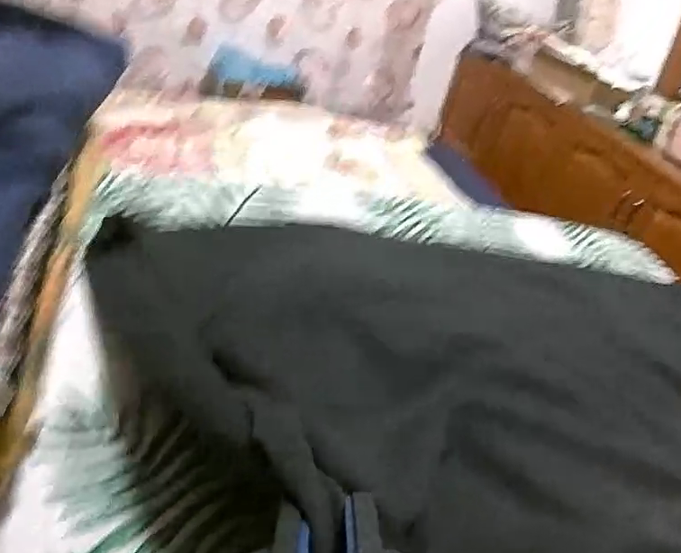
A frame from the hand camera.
From the viewpoint of this photo, pixel (92, 9) is 1.7 metres away.
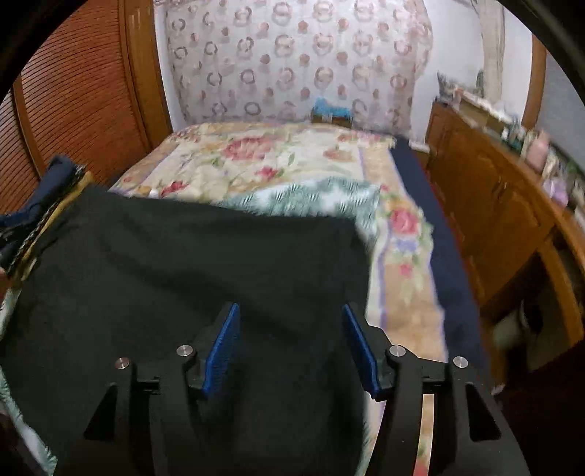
From the viewpoint of this photo, pixel (315, 74) is 1.4 metres away.
